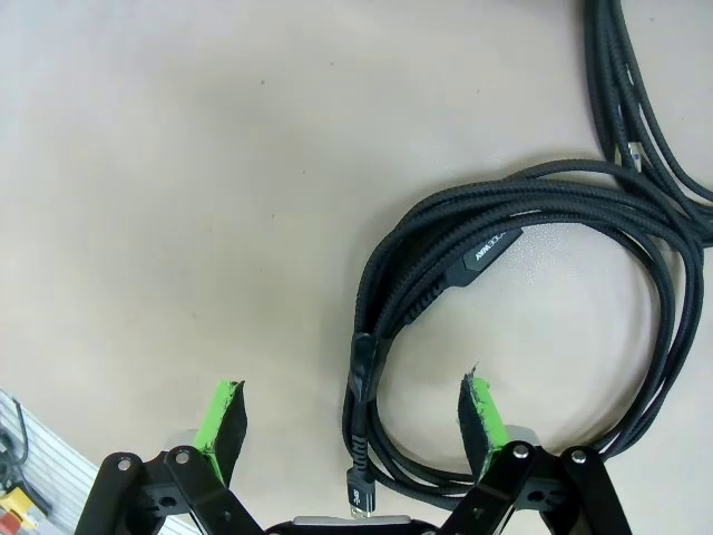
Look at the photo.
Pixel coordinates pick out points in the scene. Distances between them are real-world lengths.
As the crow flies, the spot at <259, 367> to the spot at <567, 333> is 0.14m.
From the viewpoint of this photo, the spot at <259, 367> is 0.17m away.
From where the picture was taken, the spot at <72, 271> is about 0.16m away.
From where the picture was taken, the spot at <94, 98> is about 0.14m away.
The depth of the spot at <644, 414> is 0.16m.
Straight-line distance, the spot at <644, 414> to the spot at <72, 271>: 0.29m.
